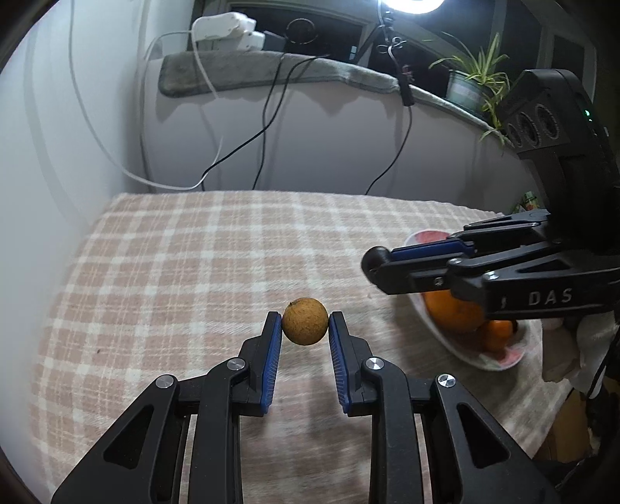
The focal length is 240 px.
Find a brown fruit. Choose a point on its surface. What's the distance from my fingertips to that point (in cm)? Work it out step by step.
Where the fingertips would meet: pixel (304, 319), depth: about 13.1 cm
Brown fruit: pixel (304, 319), depth: about 11.1 cm
Ahead = object depth - fingertip depth = 11.1 - 13.1 = -2.0 cm
Right of the fingertips: about 0.0 cm
Down from the fingertips: about -0.5 cm
Distance = sqrt(ahead^2 + right^2 + down^2) = sqrt((-2.0)^2 + 0.0^2 + (-0.5)^2) = 2.1 cm
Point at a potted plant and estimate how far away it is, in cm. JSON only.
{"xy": [476, 88], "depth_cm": 37.4}
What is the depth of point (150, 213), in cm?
23.7
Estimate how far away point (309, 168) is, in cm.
46.1
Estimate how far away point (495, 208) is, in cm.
65.0
